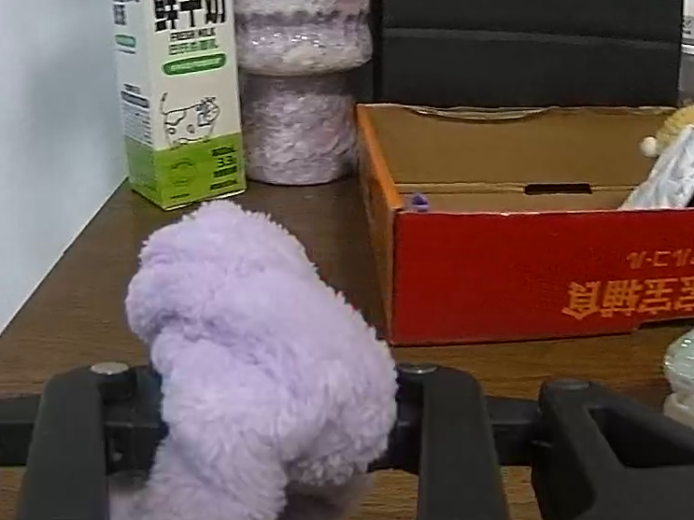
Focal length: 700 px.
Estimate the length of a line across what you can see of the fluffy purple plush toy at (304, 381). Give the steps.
True size ≈ 3.6 cm
Opposite edges: (157, 371), (395, 388)
Apparent size = sqrt((395 - 157)^2 + (388 - 371)^2) = 239 px
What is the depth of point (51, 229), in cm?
73.7
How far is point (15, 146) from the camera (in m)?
0.712
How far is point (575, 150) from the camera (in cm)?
52.1
